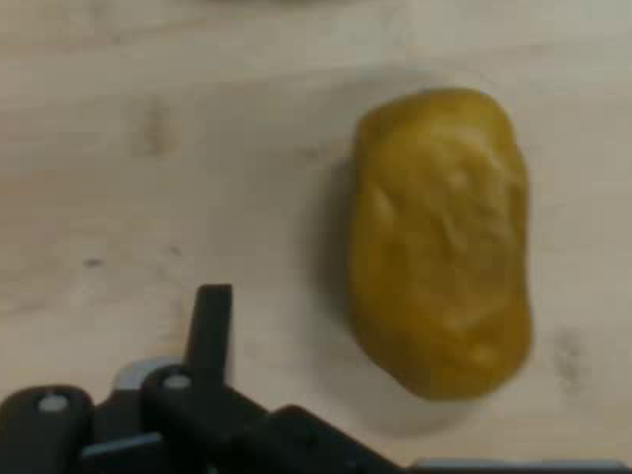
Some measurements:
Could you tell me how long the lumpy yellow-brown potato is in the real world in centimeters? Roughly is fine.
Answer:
9 centimeters
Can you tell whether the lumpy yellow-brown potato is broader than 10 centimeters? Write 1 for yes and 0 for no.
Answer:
0
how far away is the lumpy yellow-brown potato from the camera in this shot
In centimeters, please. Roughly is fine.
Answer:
27 centimeters
